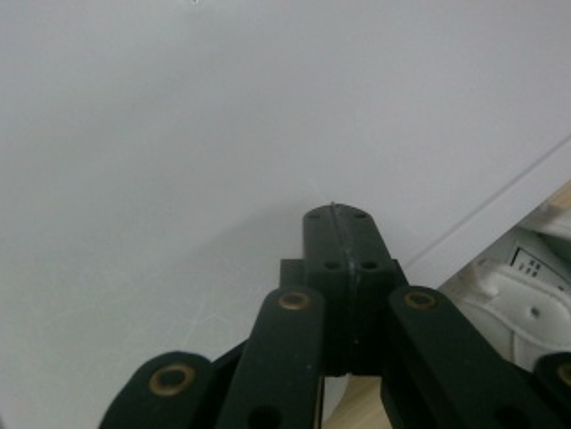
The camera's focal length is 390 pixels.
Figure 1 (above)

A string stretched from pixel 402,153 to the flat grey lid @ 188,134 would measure 7.2 centimetres.
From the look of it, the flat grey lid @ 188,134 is 13.2 centimetres from the camera.
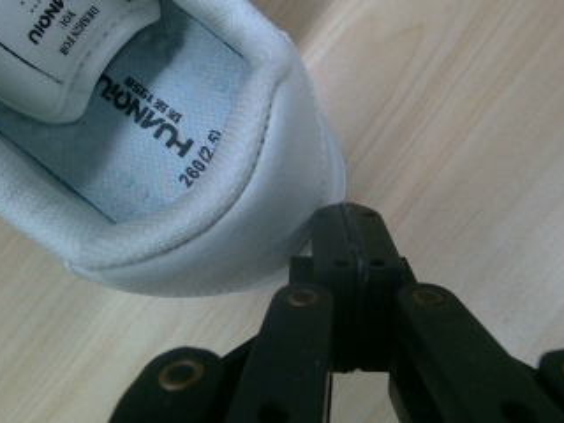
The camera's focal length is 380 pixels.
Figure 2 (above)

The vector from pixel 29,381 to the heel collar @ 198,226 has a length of 17.2 centimetres.
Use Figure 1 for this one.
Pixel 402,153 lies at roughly 12.4 centimetres from the camera.
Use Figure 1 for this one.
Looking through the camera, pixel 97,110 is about 13.7 centimetres away.
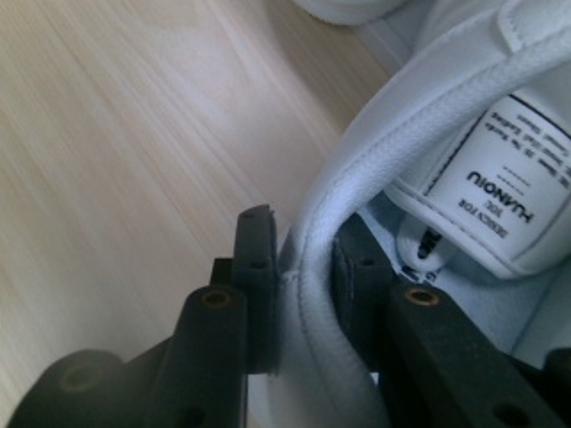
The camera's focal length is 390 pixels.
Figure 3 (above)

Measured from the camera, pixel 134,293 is 17.7 centimetres away.
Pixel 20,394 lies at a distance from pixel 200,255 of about 10.1 centimetres.
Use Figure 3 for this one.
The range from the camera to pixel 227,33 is 20.4 centimetres.
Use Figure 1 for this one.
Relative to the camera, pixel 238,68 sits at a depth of 14.0 centimetres.
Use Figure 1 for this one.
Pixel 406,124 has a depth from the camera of 12.7 centimetres.
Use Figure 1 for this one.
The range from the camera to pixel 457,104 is 12.8 centimetres.
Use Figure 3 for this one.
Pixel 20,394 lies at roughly 16.6 centimetres from the camera.
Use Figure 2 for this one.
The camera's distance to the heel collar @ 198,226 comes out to 7.6 centimetres.
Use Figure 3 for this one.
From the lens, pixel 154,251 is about 18.1 centimetres away.
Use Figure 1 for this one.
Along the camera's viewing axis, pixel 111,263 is 11.9 centimetres out.
